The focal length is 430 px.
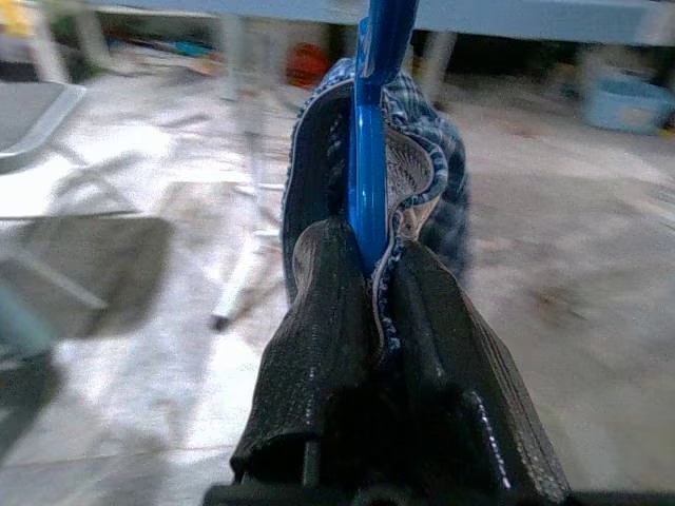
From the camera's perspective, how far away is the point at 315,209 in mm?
147

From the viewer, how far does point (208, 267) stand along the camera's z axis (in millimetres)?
1130

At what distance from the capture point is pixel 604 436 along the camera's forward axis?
2.726ft

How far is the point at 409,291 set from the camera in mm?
69

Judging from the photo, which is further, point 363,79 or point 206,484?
point 206,484

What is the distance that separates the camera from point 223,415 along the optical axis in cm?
82.9

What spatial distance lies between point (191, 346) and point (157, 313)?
13.6 centimetres

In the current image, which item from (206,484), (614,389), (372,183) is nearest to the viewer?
(372,183)

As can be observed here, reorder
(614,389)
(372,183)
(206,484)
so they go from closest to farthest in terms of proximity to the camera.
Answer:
(372,183) → (206,484) → (614,389)

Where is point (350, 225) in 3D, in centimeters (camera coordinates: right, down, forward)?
(0.3, -0.5, 9.0)

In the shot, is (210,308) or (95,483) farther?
(210,308)

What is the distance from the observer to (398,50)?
0.308ft

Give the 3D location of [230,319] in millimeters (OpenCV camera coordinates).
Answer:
(-249, 170, 1000)

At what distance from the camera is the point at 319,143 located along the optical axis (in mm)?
135

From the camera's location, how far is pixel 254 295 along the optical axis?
1065 mm

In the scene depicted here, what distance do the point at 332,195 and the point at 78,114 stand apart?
1.072 meters

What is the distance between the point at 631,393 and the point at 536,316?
0.793 ft

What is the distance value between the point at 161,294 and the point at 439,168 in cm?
104.5

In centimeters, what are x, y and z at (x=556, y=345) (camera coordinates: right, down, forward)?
(50.7, 22.6, 98.0)

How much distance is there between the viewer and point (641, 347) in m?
0.994

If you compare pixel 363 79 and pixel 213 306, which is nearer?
pixel 363 79

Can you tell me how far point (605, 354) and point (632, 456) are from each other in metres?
0.229

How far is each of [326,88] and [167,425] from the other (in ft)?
2.800
